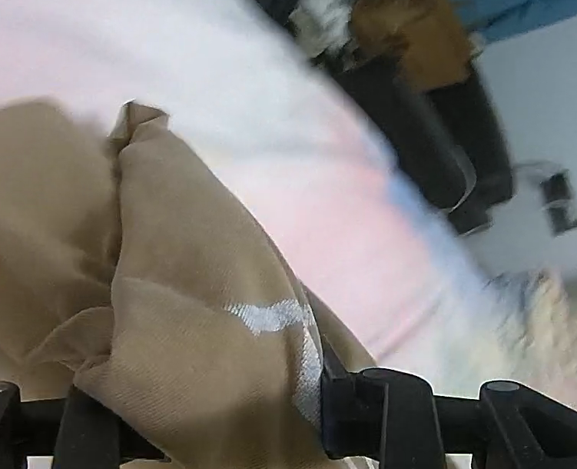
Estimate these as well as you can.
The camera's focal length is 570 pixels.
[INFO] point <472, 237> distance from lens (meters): 1.58
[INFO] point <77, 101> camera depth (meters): 0.24
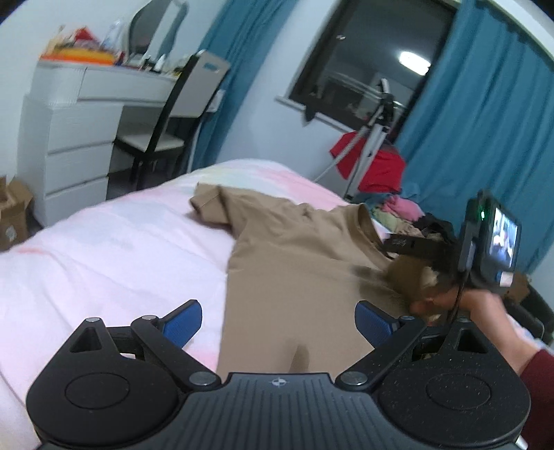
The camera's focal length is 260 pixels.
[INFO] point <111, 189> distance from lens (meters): 1.28
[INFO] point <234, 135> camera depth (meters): 1.72
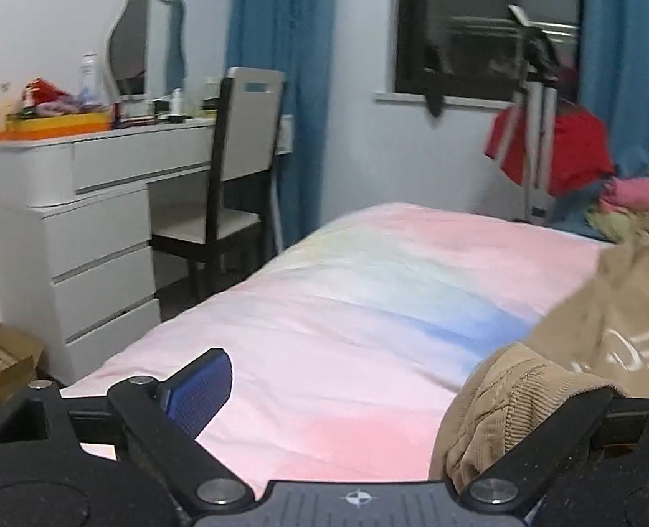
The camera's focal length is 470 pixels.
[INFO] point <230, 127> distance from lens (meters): 1.30
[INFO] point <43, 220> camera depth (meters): 0.92
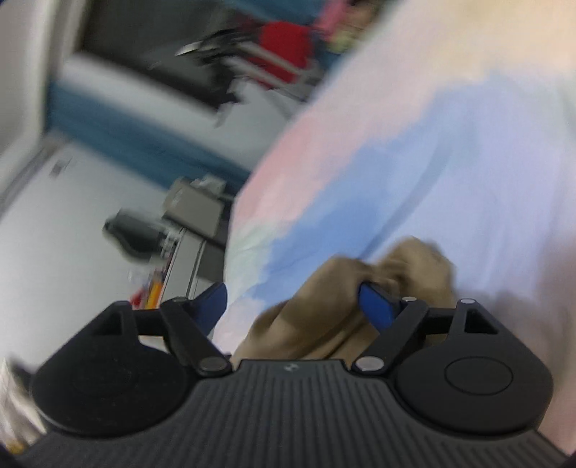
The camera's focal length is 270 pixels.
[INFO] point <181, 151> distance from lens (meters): 1.85
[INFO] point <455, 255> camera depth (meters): 0.16
